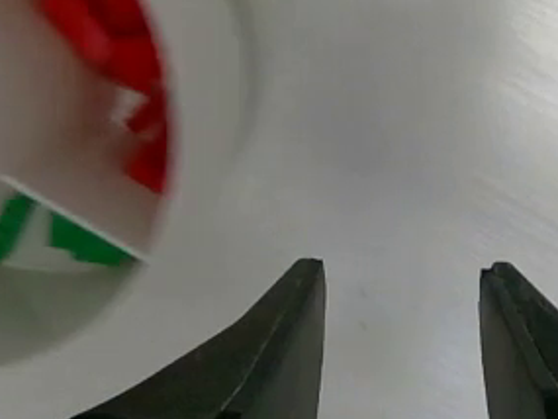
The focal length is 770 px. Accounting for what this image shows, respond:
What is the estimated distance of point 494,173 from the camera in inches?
10.88

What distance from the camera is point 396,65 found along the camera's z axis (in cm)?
27.2

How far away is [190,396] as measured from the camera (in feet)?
0.284

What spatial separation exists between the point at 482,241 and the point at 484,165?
0.030 m

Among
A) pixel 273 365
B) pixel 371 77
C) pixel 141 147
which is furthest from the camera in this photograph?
pixel 371 77

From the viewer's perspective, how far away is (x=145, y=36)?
232 millimetres

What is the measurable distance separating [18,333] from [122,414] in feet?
0.573

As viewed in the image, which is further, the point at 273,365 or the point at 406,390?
the point at 406,390

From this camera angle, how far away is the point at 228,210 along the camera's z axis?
0.992 feet

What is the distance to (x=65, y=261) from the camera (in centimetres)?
28.5

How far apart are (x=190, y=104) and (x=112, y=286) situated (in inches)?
2.92

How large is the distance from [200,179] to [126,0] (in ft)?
0.184

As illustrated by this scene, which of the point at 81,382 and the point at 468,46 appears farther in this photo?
the point at 81,382

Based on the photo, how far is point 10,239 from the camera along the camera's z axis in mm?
287

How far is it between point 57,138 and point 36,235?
0.070 m

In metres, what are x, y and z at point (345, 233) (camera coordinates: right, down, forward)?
(0.026, 0.009, 0.296)

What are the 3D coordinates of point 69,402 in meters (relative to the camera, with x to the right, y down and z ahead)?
(-0.085, 0.079, 0.343)

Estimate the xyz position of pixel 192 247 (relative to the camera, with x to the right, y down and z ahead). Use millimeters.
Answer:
(-32, 14, 310)

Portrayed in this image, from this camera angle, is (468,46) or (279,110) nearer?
(468,46)

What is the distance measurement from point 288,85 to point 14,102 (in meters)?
0.104

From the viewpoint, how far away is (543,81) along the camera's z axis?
262 millimetres

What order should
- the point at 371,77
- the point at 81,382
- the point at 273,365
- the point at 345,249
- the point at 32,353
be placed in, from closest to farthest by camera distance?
1. the point at 273,365
2. the point at 32,353
3. the point at 371,77
4. the point at 345,249
5. the point at 81,382

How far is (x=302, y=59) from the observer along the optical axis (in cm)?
27.8
